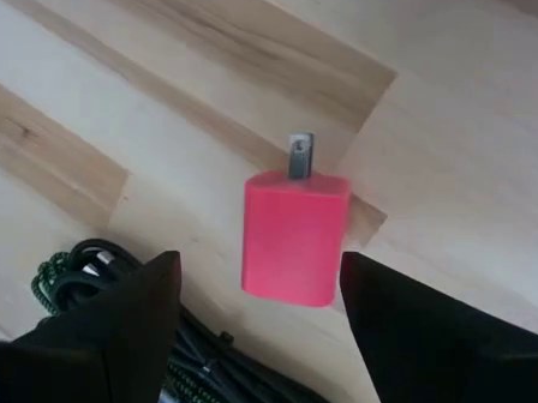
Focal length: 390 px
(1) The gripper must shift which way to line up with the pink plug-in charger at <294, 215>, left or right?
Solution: right
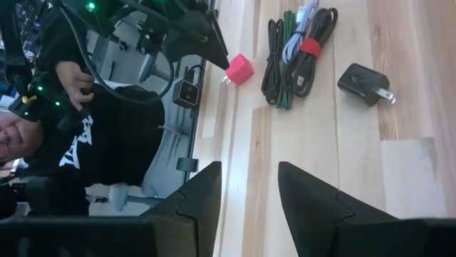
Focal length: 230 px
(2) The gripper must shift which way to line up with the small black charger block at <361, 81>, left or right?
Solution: right
